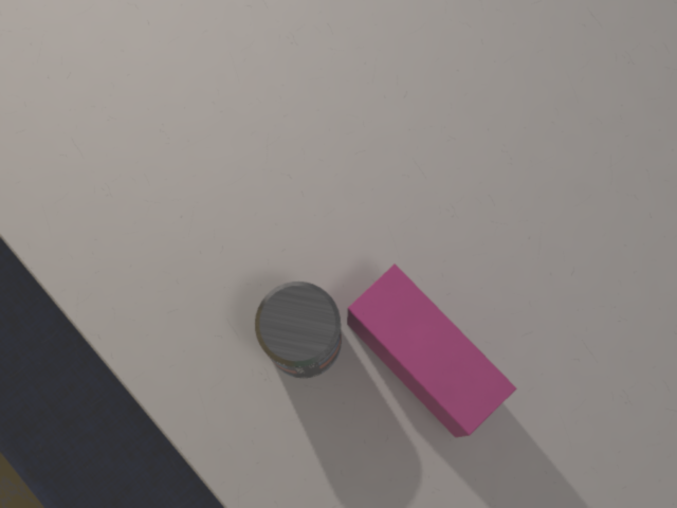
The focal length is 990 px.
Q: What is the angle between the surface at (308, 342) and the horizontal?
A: 0 deg
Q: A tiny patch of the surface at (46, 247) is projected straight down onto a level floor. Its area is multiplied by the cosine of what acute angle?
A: 0 deg
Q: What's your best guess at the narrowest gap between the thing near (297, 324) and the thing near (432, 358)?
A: 0.8 cm
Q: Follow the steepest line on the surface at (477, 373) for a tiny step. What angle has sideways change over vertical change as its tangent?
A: 90 deg
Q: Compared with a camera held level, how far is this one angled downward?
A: 79 deg
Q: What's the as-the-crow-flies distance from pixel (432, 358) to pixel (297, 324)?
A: 10.8 cm
